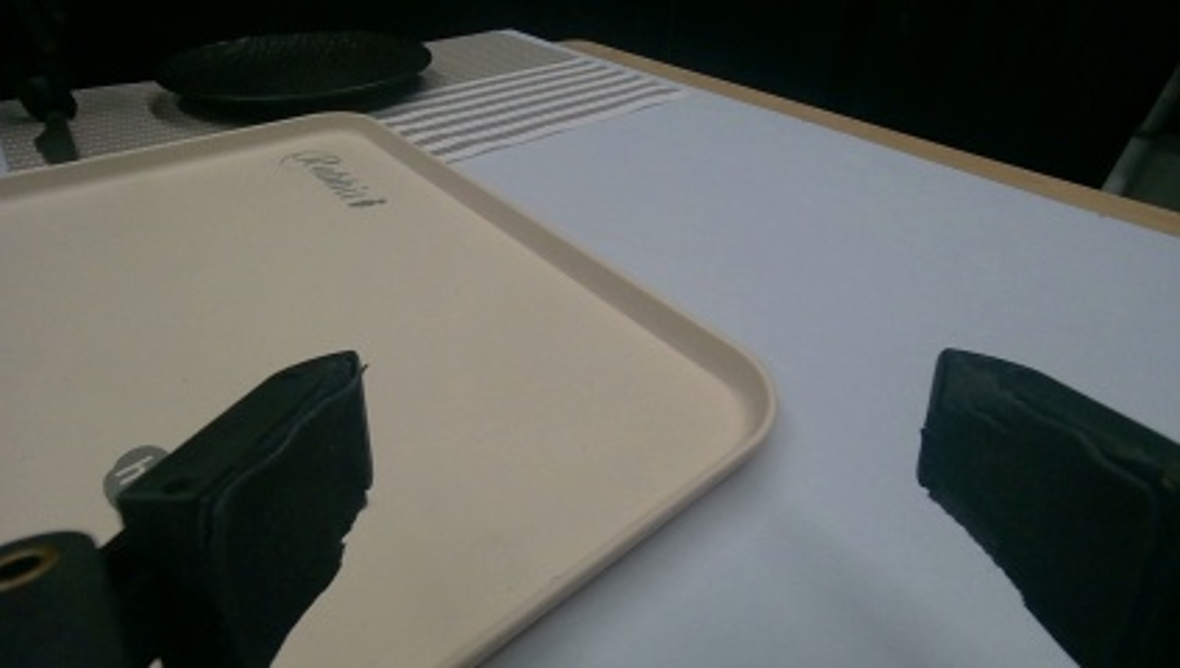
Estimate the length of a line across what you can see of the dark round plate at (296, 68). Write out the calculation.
True span ≈ 21.1 cm
Edge pixels: (157, 69), (424, 69)
Span in pixels = 424 - 157 = 267 px
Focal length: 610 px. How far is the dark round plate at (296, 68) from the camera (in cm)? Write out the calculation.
Depth = focal length × true span / span in pixels = 610 × 21.1 / 267 = 48.2 cm
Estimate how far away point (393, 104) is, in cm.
46.2
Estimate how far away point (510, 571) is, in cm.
15.9
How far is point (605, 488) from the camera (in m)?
0.18
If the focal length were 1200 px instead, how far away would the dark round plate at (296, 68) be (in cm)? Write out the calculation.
Depth = focal length × true span / span in pixels = 1200 × 21.1 / 267 = 94.8 cm
